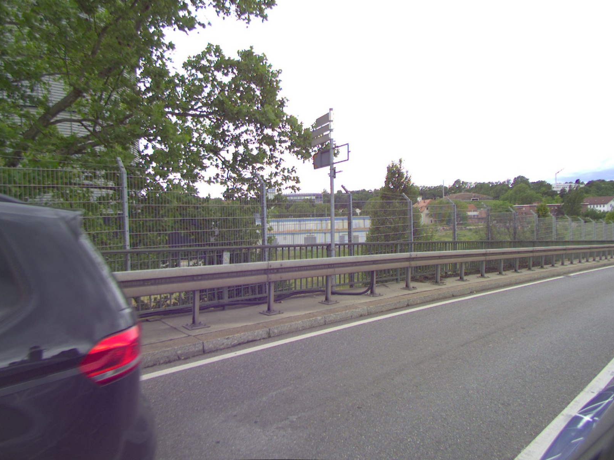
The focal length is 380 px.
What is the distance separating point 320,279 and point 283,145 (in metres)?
4.40

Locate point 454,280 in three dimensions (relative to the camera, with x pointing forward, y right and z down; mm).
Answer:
(10217, 3825, 1262)

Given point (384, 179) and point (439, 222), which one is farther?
point (384, 179)

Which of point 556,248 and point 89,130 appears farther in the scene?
point 556,248

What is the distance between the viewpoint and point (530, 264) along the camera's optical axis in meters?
15.4

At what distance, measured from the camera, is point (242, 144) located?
32.3 ft

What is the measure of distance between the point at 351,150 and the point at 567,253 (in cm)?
1698

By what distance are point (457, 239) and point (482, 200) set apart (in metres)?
3.19

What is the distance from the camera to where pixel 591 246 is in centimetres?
1935

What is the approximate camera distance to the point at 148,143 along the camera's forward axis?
7.32 meters

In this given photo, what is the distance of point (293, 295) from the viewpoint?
3008 centimetres

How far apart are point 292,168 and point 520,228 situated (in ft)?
33.9

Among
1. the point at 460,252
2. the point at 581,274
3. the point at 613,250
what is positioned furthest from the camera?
the point at 613,250

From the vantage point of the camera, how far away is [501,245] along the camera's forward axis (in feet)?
46.1

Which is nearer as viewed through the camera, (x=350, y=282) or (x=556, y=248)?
(x=350, y=282)

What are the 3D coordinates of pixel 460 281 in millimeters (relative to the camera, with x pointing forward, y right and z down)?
(9972, 3876, 1262)

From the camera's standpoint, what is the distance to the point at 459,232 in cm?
1227

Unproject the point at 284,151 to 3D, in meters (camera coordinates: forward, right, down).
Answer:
(12.32, -0.76, -2.46)

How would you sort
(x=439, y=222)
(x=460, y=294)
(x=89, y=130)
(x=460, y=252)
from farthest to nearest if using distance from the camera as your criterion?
(x=439, y=222) → (x=460, y=252) → (x=460, y=294) → (x=89, y=130)

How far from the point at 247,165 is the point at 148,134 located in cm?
375

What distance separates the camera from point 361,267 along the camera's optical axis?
7.39 meters

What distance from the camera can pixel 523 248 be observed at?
1325 centimetres

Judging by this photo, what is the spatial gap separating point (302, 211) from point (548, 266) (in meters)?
11.9
